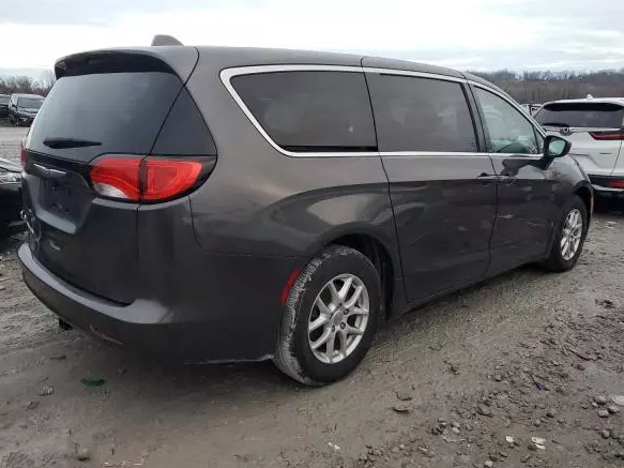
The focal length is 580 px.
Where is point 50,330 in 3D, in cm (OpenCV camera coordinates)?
(-174, 64, 390)

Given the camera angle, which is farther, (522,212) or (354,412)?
(522,212)

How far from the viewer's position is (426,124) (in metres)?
3.76

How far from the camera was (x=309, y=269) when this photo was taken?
2.97 metres

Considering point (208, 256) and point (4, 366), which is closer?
point (208, 256)

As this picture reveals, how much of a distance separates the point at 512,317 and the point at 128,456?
9.50 feet

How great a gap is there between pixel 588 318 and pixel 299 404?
2484mm

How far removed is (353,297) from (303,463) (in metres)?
0.96

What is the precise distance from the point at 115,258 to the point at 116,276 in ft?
0.29

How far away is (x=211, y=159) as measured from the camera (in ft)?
8.56

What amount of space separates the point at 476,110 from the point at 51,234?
2.93 m

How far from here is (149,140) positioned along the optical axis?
8.61 ft

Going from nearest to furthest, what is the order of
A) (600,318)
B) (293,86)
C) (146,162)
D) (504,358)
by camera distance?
(146,162) < (293,86) < (504,358) < (600,318)

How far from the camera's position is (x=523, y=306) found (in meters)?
4.55

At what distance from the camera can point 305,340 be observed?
3018 mm

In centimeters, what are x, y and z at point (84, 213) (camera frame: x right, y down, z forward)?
(-108, -10, 278)

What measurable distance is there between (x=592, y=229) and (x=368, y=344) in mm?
5195

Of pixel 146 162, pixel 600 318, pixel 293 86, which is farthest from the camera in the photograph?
pixel 600 318

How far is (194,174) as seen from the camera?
257 centimetres

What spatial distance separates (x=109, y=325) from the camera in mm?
2678

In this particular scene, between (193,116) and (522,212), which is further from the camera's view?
(522,212)

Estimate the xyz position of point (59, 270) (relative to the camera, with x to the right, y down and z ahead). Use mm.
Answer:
(-1311, 189, 3037)

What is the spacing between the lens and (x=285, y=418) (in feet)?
9.73
